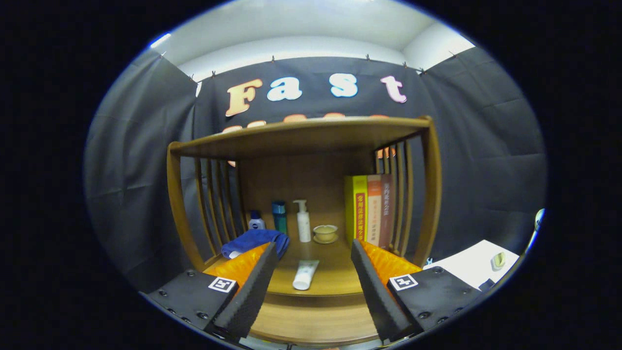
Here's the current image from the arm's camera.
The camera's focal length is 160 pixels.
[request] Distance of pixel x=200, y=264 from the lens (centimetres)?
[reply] roughly 29.0 centimetres
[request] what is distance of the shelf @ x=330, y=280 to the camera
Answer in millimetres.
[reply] roughly 338 millimetres
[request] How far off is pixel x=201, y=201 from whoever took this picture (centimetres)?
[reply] roughly 38.7 centimetres
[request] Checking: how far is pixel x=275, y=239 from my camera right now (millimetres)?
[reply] roughly 487 millimetres
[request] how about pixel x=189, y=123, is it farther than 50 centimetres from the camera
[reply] yes
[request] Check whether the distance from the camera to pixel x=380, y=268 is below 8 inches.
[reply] yes
